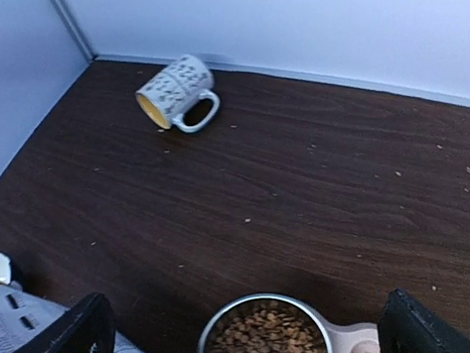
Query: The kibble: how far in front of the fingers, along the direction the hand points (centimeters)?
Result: About 13.7 cm, forward only.
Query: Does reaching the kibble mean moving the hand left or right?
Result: Right!
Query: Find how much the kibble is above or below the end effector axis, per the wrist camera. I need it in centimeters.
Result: Roughly 23.0 cm down.
